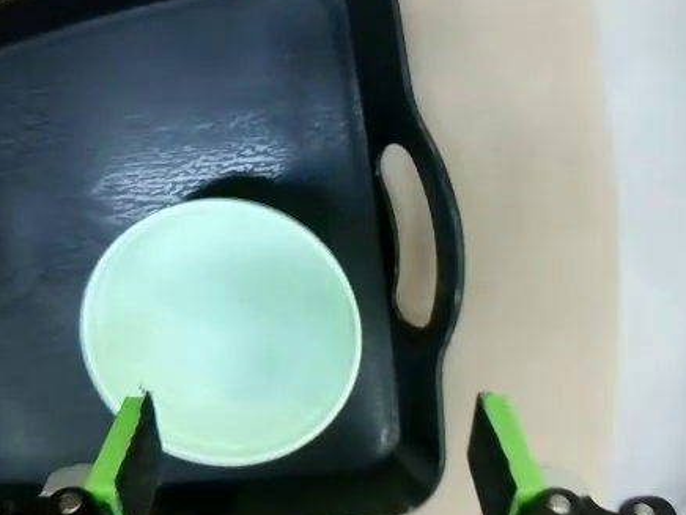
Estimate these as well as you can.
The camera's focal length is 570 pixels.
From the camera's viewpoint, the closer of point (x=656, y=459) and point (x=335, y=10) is point (x=335, y=10).
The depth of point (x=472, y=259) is twenty-seven centimetres.
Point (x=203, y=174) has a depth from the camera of twenty-six centimetres.
